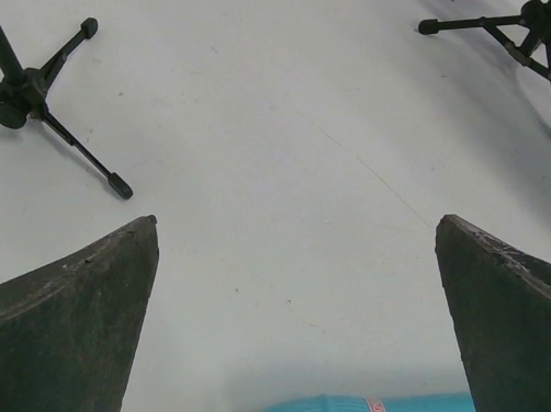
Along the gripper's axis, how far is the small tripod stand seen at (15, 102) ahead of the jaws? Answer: 201 mm
